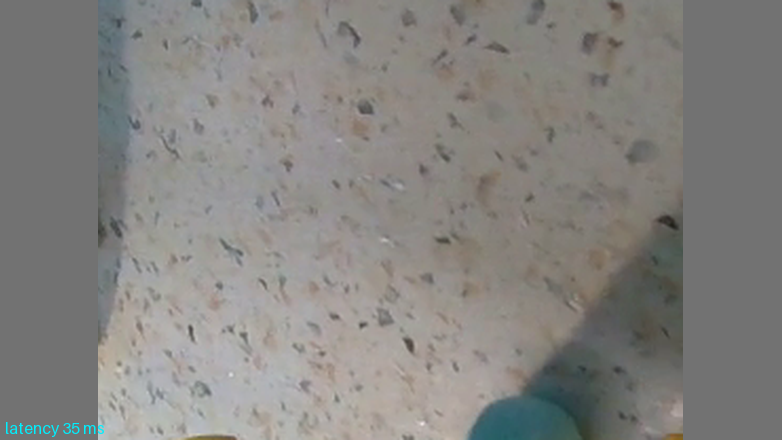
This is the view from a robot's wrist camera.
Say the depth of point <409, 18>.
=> The camera is 10.8 cm from point <409, 18>.
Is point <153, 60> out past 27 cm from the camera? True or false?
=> false
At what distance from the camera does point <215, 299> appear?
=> 15.7 cm, roughly.
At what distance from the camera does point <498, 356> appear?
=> Somewhere near 11.2 cm.
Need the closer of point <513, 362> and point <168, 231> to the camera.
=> It looks like point <513, 362> is nearer.
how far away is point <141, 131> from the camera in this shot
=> 16.0 cm.
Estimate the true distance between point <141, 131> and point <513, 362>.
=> Best guess: 8.9 cm.
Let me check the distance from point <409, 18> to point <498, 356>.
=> About 4.7 cm.
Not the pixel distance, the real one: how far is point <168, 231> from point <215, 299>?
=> Close to 1.7 cm.
